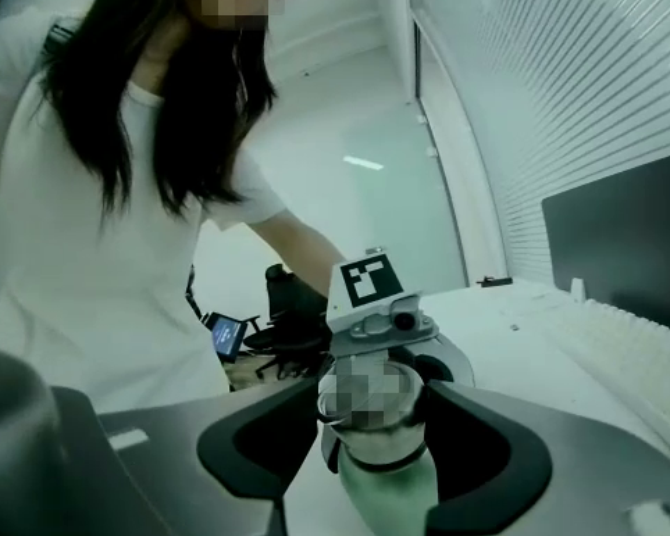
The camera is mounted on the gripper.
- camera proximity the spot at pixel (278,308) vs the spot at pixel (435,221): spot at pixel (435,221)
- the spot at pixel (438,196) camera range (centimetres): 155.0
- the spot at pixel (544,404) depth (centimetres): 12.7
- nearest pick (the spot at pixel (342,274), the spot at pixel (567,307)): spot at pixel (342,274)
